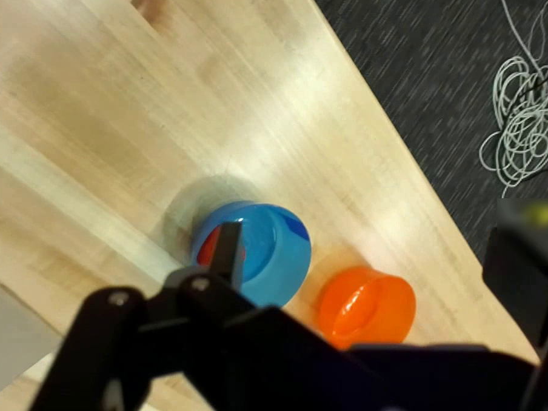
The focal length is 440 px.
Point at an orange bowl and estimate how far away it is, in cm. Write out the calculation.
Pixel: (368, 297)
Edge pixels: (318, 311), (415, 300)
Apparent size = √((415 − 318)² + (311 − 300)²) = 98 px
True size ≈ 11.9 cm
Depth = focal length × true size ÷ apparent size = 440 × 11.9 ÷ 98 = 53.4 cm
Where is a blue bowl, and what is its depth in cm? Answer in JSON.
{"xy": [274, 234], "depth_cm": 46.1}
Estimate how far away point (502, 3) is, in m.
1.984
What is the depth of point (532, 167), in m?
2.427
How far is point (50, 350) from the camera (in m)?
0.397
